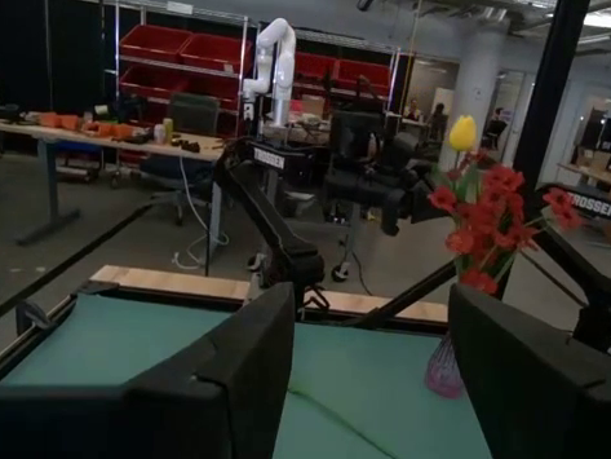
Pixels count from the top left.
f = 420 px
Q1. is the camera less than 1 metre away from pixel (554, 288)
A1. no

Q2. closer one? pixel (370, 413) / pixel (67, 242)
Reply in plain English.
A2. Of pixel (370, 413) and pixel (67, 242), the shallower in depth is pixel (370, 413).

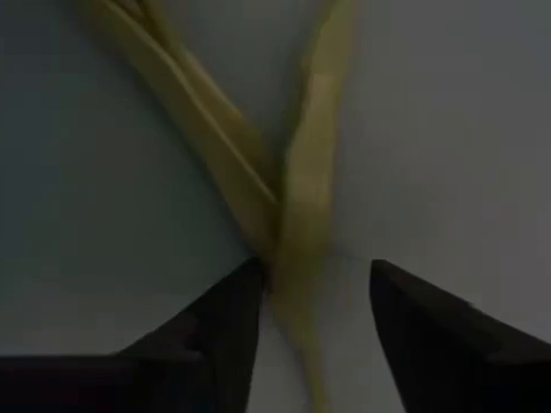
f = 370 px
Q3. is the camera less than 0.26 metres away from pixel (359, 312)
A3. yes

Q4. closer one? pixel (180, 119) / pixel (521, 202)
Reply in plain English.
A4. Of pixel (180, 119) and pixel (521, 202), the shallower in depth is pixel (180, 119).

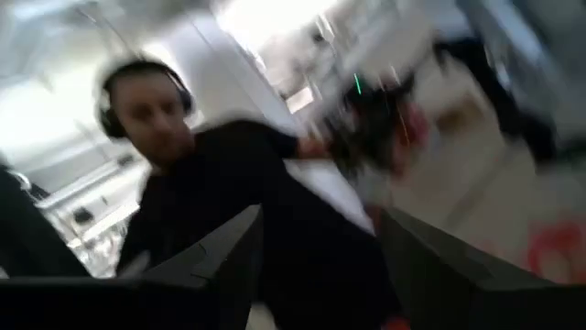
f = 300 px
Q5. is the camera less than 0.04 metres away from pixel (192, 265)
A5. no

